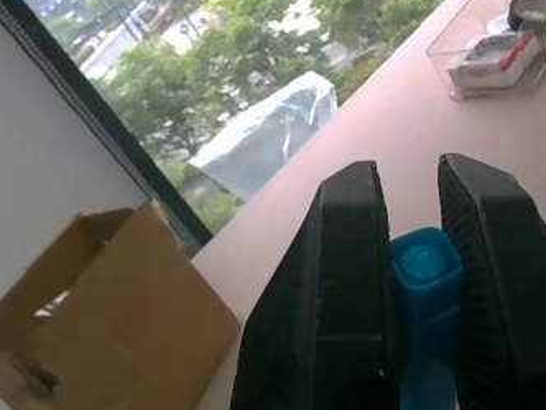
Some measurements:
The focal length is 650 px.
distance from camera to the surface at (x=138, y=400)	0.446 metres.
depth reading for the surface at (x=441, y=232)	0.076 metres.
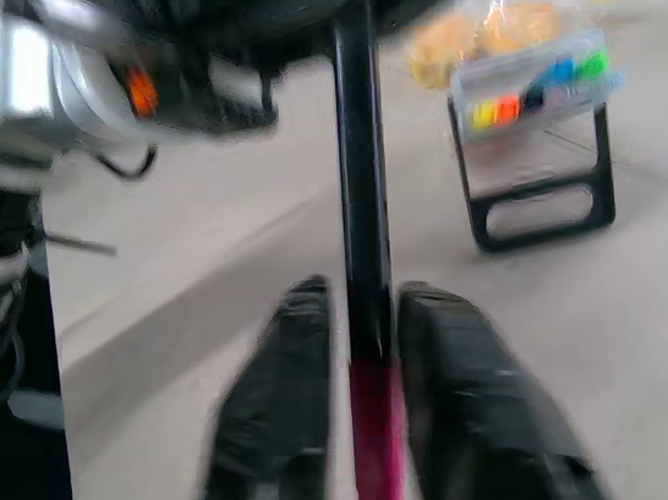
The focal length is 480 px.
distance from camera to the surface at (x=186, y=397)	0.271 metres.
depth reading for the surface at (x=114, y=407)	0.280 metres.
